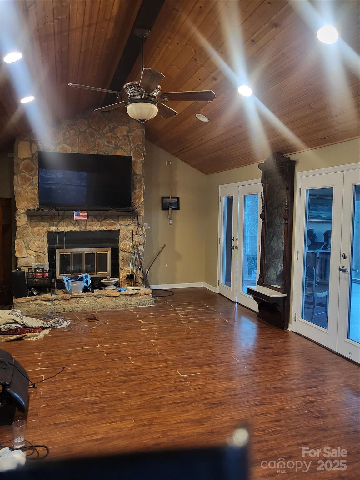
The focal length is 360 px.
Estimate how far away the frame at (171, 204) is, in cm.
739.1
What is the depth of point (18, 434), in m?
2.445
